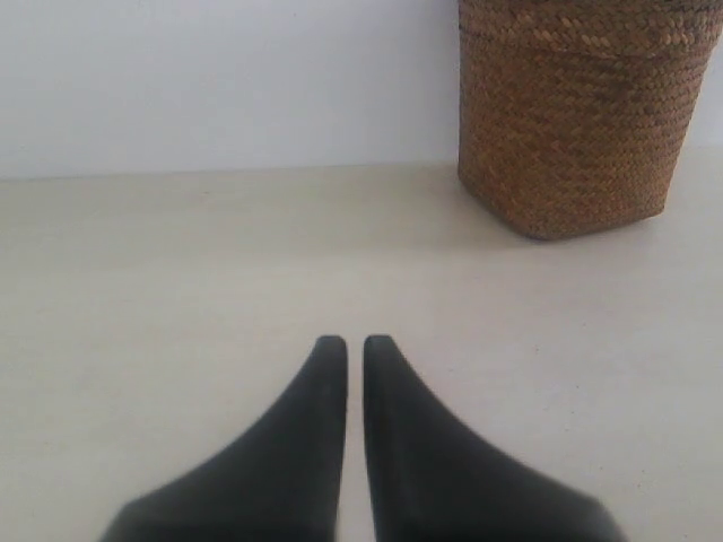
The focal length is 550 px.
> Guess how far the white wall @ column 226, row 78 is from the lens. In millimetres, please. No need to be exact.
Looks like 614 millimetres.
> Which is closer: the point at column 643, row 384, the pale table @ column 170, row 294?
It looks like the point at column 643, row 384 is nearer.
> For this image, determine the depth of the wicker basket @ column 576, row 125. In millimetres, please. No need to be exact.
Depth: 467 millimetres.
